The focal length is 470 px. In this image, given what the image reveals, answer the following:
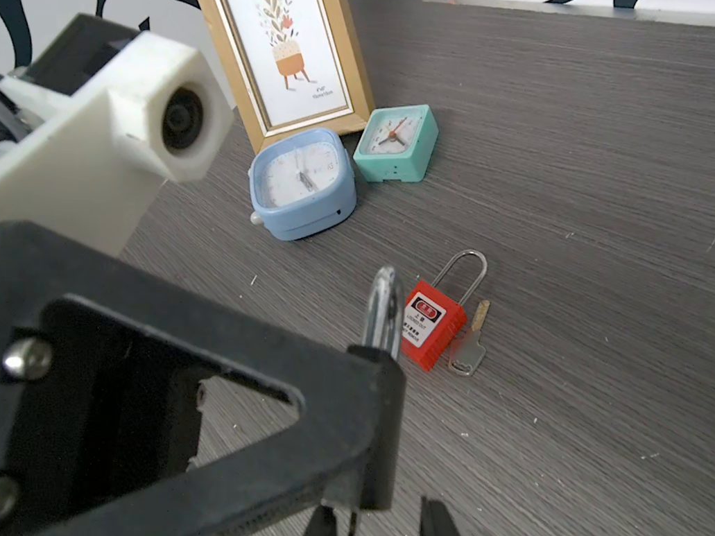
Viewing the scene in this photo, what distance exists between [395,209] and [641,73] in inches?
8.93

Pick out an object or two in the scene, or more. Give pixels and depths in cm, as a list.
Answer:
- red padlock (433, 328): 30.8 cm

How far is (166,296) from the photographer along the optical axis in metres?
0.092

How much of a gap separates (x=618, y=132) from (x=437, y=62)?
0.211 metres

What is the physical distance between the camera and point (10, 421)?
81mm

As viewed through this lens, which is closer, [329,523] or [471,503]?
[329,523]

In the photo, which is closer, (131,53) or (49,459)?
(49,459)

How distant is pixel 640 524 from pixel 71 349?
10.14 inches

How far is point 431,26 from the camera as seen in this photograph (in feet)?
1.724

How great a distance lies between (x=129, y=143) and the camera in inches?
5.32

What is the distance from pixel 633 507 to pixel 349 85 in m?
0.386

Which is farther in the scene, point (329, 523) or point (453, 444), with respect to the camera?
point (453, 444)

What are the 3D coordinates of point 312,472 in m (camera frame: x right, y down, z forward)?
(-0.008, 0.033, 0.082)

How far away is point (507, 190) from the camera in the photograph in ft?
1.191

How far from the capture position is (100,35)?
139mm

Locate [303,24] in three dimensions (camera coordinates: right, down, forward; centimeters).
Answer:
(-5.1, -21.9, 44.7)

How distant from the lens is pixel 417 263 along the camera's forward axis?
36.6 cm

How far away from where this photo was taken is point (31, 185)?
0.122m
